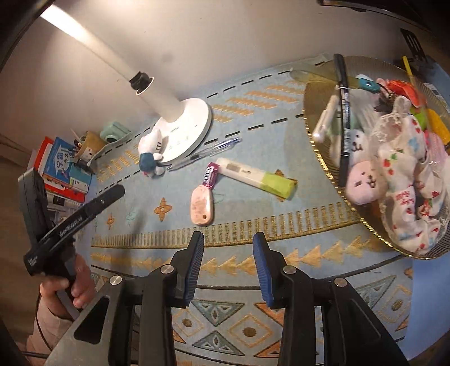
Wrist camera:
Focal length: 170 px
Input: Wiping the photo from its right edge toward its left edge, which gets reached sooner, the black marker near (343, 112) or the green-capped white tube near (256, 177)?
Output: the black marker
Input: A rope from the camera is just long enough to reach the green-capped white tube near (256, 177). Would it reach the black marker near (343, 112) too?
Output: yes
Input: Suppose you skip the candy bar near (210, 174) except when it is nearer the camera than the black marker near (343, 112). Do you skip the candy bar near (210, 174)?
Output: yes
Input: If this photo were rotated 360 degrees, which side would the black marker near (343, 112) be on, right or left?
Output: right
